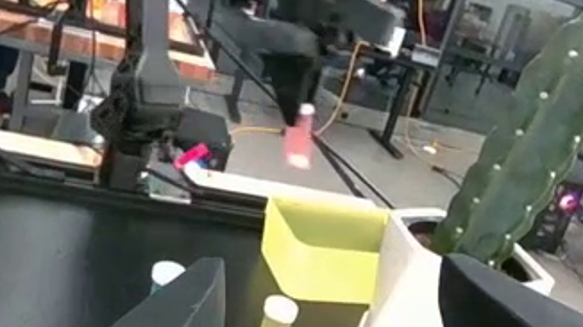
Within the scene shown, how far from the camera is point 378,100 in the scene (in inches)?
191.13

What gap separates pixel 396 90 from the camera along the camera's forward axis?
187.80 inches

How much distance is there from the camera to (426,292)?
0.443 m

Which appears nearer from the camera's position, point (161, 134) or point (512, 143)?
point (512, 143)

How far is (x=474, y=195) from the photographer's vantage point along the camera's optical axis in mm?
456

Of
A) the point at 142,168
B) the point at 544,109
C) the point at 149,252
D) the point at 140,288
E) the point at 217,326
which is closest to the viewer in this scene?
the point at 217,326

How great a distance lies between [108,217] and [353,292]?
0.277 m

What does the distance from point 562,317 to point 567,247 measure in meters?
3.740

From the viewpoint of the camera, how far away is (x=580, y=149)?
0.428 m

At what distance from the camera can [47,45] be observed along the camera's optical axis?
1542mm

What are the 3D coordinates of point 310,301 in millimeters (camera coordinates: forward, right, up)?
(593, 19, -141)

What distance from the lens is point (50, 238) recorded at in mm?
566

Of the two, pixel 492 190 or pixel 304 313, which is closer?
pixel 492 190

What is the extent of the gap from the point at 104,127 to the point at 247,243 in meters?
0.208

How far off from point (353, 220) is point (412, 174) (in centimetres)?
343.9

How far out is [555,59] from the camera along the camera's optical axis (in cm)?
42.1

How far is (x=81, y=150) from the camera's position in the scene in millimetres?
784

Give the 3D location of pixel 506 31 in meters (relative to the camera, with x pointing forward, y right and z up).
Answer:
(4.885, 1.787, 1.095)

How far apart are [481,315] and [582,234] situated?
3.854m

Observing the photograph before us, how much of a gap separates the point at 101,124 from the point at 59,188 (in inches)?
3.34

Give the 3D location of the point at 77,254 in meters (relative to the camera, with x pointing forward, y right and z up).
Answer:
(0.552, -0.205, -0.087)

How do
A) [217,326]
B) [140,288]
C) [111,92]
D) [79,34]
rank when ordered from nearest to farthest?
[217,326] → [140,288] → [111,92] → [79,34]

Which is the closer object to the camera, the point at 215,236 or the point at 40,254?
the point at 40,254
